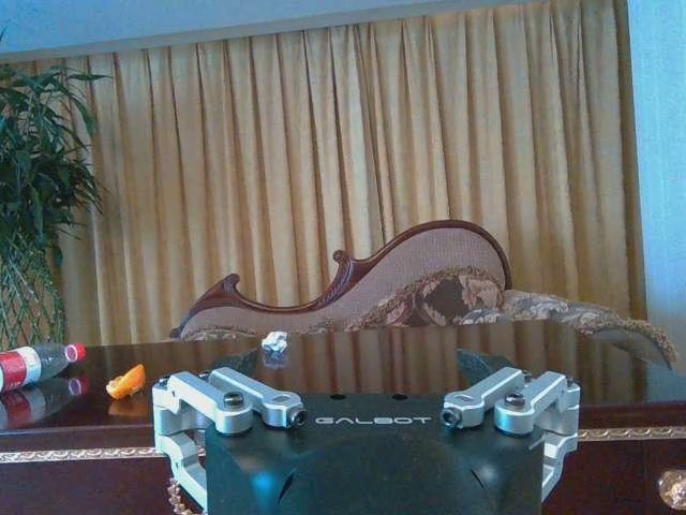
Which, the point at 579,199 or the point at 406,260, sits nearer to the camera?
the point at 406,260

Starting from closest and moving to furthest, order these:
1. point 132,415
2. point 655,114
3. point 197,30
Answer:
point 132,415, point 655,114, point 197,30

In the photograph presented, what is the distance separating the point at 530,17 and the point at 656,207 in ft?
4.535

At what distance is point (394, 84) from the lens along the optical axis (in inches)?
101.42

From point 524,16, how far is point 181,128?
2.227 meters

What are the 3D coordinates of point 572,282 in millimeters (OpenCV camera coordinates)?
(1393, 133, 2480)

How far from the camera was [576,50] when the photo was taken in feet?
8.240

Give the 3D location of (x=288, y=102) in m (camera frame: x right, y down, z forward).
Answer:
(-0.309, -0.985, 2.614)

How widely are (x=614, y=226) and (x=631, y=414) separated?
98.50 inches

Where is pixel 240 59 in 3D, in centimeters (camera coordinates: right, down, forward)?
(-61.5, -126.2, 262.3)

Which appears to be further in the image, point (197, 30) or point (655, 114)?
point (197, 30)

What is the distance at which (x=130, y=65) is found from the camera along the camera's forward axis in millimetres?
2673

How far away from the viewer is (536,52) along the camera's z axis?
8.303 feet

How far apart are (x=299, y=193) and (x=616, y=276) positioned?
199.2 cm

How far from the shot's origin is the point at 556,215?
2523 mm

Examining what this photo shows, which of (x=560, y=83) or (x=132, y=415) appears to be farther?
(x=560, y=83)

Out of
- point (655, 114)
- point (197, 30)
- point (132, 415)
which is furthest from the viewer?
point (197, 30)

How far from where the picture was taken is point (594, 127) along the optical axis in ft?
8.287

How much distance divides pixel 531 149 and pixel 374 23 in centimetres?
123.6

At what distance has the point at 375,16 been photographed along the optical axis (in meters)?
2.495

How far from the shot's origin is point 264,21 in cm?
235.6

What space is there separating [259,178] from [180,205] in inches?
21.47

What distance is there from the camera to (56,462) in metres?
0.502
